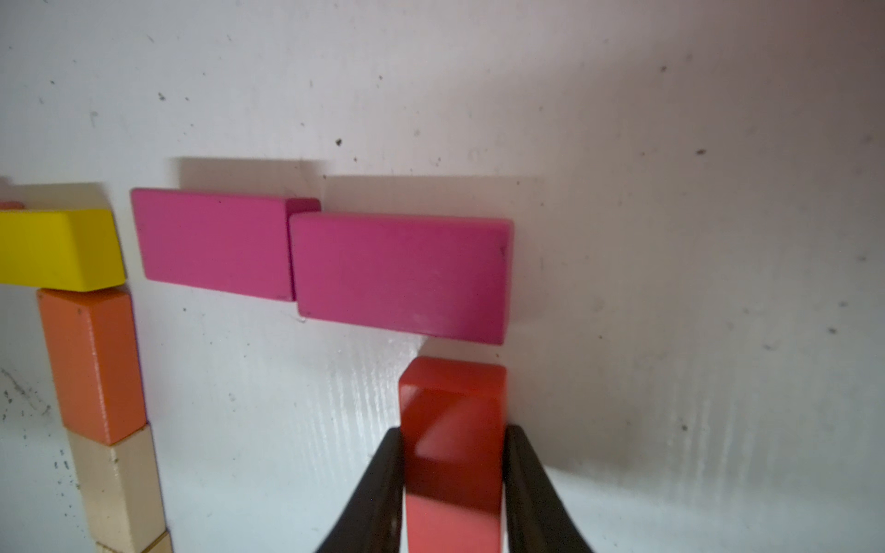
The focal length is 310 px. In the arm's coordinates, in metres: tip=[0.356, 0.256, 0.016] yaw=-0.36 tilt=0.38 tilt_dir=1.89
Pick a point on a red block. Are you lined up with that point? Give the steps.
Red block: pixel (452, 407)
Going straight down, the gripper lands at: (449, 449)
Offset right in the image ≈ 0.002 m
Offset up in the image ≈ 0.017 m
Image right, in the arm's axes = (cos(yaw), sin(yaw)) = (cos(-0.36), sin(-0.36)) = (0.936, -0.352)
Image up, in the arm's axes = (-sin(yaw), cos(yaw)) = (0.352, 0.936)
Move = offset right * image right + offset up * image up = 0.002 * (0.936, -0.352) + 0.017 * (0.352, 0.936) = (0.008, 0.015) m
Target = tip + move = (0.356, 0.256) + (0.008, 0.015) = (0.364, 0.271) m
Length of the move = sqrt(0.008^2 + 0.015^2) = 0.017 m
Lined up (within 0.02 m)? 0.017 < 0.02, so yes
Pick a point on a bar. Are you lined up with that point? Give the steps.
Bar: pixel (400, 274)
Going straight down, the gripper lands at: (449, 449)
Offset right in the image ≈ -0.013 m
Offset up in the image ≈ 0.051 m
Image right, in the arm's axes = (cos(yaw), sin(yaw)) = (cos(-0.36), sin(-0.36)) = (0.936, -0.352)
Image up, in the arm's axes = (-sin(yaw), cos(yaw)) = (0.352, 0.936)
Move = offset right * image right + offset up * image up = -0.013 * (0.936, -0.352) + 0.051 * (0.352, 0.936) = (0.006, 0.052) m
Target = tip + move = (0.356, 0.256) + (0.006, 0.052) = (0.362, 0.308) m
Length of the move = sqrt(0.006^2 + 0.052^2) = 0.052 m
Lined up (within 0.02 m)? 0.052 >= 0.02, so no
